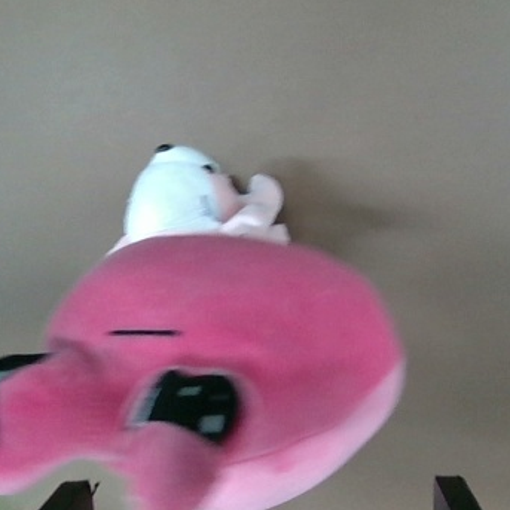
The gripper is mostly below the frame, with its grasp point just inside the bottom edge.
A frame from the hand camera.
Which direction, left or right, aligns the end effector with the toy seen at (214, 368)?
left

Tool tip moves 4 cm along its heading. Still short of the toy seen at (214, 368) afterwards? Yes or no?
Yes

